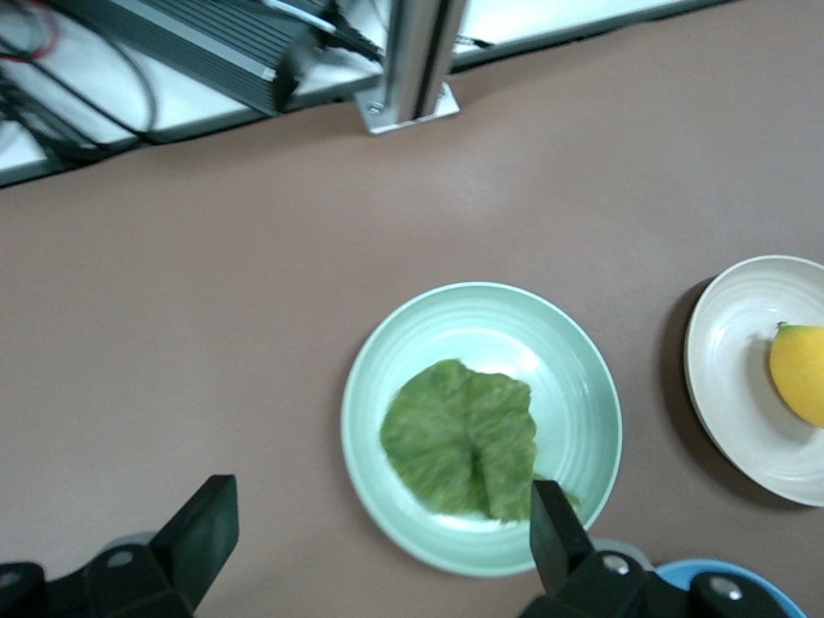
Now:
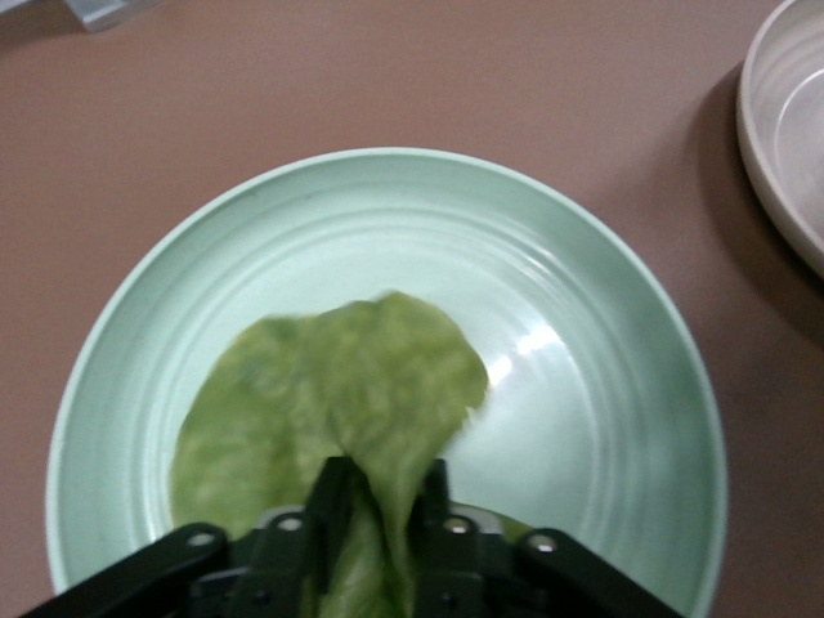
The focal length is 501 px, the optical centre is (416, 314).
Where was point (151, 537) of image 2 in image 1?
[374, 430]
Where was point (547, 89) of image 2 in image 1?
[605, 258]
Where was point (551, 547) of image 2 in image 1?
on the gripper
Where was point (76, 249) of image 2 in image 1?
[346, 273]
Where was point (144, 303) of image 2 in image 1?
[391, 324]
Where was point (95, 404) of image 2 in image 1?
[363, 366]
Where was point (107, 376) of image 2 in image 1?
[369, 354]
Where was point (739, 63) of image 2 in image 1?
[707, 280]
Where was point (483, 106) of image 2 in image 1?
[569, 257]
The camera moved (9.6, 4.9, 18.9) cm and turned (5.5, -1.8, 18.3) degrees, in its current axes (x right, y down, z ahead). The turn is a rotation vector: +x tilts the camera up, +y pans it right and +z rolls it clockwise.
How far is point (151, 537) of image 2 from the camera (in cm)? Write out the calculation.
In image 1: (374, 430)
Lens distortion: small
Without the rotation = (374, 430) rotated by (-5.5, 1.8, -18.3) degrees = (436, 486)
Shift in x = 436 - 151 = 285 px
Pixels from centre = 436 - 416 = 20 px
Depth = (focal length · move right - pixels from centre · move ahead) / shift = (501 · 9.6 - 20 · 18.9) / 285 = (4809.6 - 378) / 285 = 4431.6 / 285 = 15.5 cm
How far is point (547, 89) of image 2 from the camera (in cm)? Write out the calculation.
In image 1: (605, 258)
Lens distortion: small
Without the rotation = (605, 258) rotated by (-5.5, 1.8, -18.3) degrees = (601, 246)
Shift in y = 246 - 89 = 157 px
Pixels from centre = 246 - 314 = -68 px
Depth = (focal length · move down - pixels from centre · move ahead) / shift = (501 · 4.9 - (-68) · 18.9) / 157 = (2454.9 - (-1285.2)) / 157 = 3740.1 / 157 = 23.8 cm
